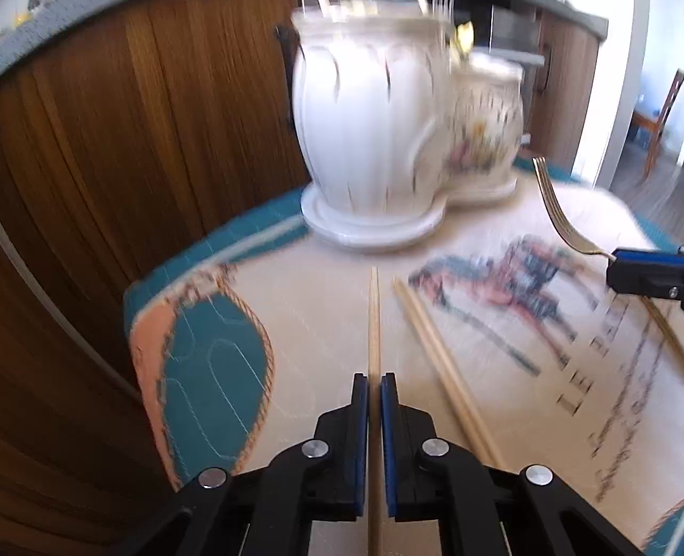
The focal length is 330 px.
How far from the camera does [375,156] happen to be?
0.523 ft

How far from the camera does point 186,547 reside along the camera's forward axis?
0.136 ft

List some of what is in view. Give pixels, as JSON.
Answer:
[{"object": "single wooden chopstick", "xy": [374, 324]}, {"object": "fork", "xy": [557, 214]}]

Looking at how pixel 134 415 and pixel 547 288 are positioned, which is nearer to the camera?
pixel 547 288

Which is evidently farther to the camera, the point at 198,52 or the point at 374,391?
the point at 198,52

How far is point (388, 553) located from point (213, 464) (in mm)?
86

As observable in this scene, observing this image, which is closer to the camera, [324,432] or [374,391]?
[324,432]

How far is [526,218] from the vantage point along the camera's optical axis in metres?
0.237

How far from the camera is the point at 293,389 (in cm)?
15.3

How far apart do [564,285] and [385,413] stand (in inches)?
6.62

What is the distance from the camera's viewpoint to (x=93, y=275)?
14.84 inches

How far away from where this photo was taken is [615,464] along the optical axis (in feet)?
0.325

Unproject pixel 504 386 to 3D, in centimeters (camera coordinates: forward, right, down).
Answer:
(14.3, 8.1, 5.3)

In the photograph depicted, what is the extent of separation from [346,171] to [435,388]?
12.1 centimetres

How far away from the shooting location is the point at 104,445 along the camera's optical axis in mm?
316

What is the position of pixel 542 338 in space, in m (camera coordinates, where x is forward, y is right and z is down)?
(0.159, 0.113, 0.033)

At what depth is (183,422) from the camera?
141 millimetres

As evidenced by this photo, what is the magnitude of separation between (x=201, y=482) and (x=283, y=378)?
0.315 feet
